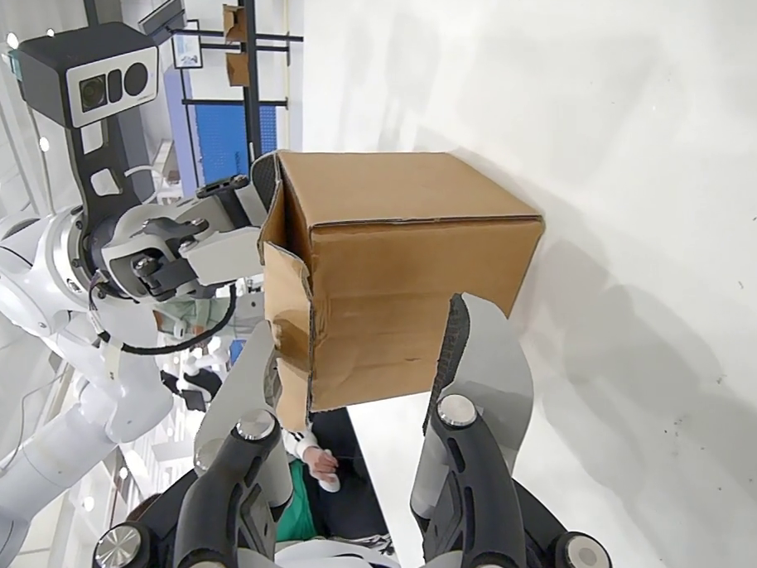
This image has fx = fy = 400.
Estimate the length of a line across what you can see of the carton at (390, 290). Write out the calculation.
True size ≈ 9.4 cm
Endpoints: (265, 290), (519, 290)
Apparent size = 519 - 265 = 254 px
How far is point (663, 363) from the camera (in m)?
0.10
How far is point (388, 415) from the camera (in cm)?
33.5
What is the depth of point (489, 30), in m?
0.14
